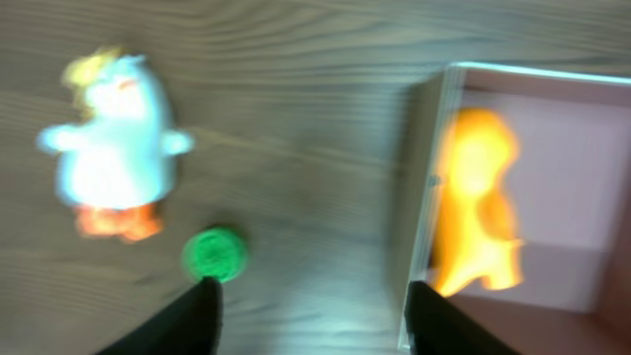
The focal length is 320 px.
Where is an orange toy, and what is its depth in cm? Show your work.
Pixel: (476, 243)
Endpoints: (473, 108), (478, 277)
Size in the image = √((478 - 473)² + (277 - 108)²) = 169 px
Actual size ≈ 12.7 cm
Distance from the camera = focal length · actual size / size in the image = 320 · 12.7 / 169 = 24.0 cm
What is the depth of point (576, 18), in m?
0.262
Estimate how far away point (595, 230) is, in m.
0.284
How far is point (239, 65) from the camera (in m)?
0.291
